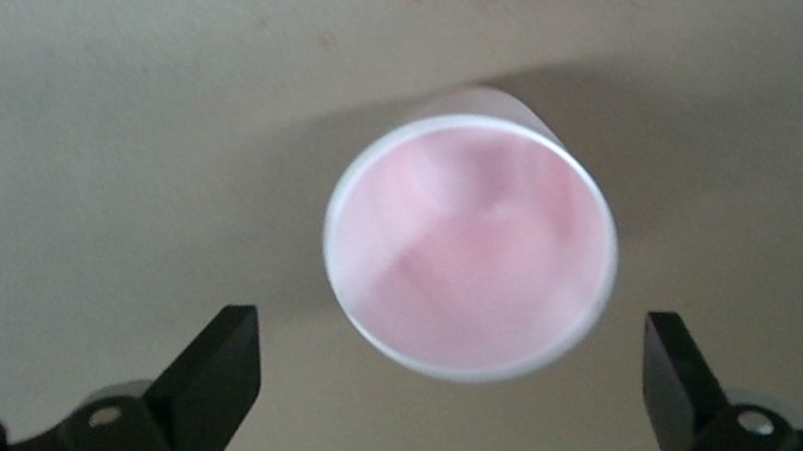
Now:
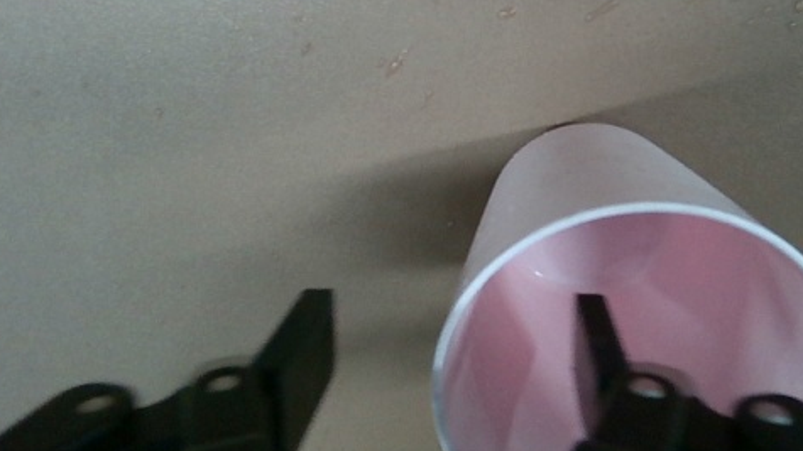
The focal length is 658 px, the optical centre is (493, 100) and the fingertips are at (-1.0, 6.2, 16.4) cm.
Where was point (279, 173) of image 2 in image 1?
[238, 122]
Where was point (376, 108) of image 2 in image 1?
[314, 72]
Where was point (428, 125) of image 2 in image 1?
[353, 86]
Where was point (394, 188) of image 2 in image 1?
[327, 135]
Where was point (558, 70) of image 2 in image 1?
[453, 45]
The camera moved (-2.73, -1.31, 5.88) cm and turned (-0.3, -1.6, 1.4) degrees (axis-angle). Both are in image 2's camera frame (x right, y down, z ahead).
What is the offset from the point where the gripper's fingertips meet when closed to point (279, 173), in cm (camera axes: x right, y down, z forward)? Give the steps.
Match in image 1: (238, 122)
Lens distortion: small
Without the rotation = (238, 122) rotated by (0.3, 1.6, -1.4) degrees = (260, 124)
Parallax in y = 124 - 173 = -49 px
Pixels from centre = 124 - 100 = 24 px
Depth = (focal length * move down - pixels from centre * move ahead) / parallax = (658 * (-1.31) - 24 * 5.88) / (-49) = (-861.98 - 141.12) / (-49) = -1003.1 / (-49) = 20.5 cm
Right of the camera = (x - centre x) * depth / focal length = (279 - 493) * 20.5 / 658 = -6.7 cm
Down from the camera = (y - centre y) * depth / focal length = (173 - 100) * 20.5 / 658 = 2.3 cm
From the fingertips = (right, down, depth) - fingertips = (-6.7, 2.3, 20.5) - (-1.0, 6.2, 16.4) = (-5.7, -3.9, 4.1) cm
Between the fingers? no
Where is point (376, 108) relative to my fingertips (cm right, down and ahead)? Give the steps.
Match in image 1: (314, 72)
Lens distortion: small
Without the rotation = (314, 72) rotated by (0.3, 1.6, -1.4) degrees = (333, 73)
Parallax in x = 333 - 376 = -43 px
Pixels from centre = 333 - 493 = -160 px
Depth = (focal length * move right - pixels from centre * move ahead) / parallax = (658 * (-2.73) - (-160) * 5.88) / (-43) = (-1796.34 - (-940.8)) / (-43) = -855.54 / (-43) = 19.9 cm
Right of the camera = (x - centre x) * depth / focal length = (376 - 493) * 19.9 / 658 = -3.5 cm
Down from the camera = (y - centre y) * depth / focal length = (108 - 100) * 19.9 / 658 = 0.2 cm
From the fingertips = (right, down, depth) - fingertips = (-3.5, 0.2, 19.9) - (-1.0, 6.2, 16.4) = (-2.5, -6.0, 3.5) cm
Between the fingers? no
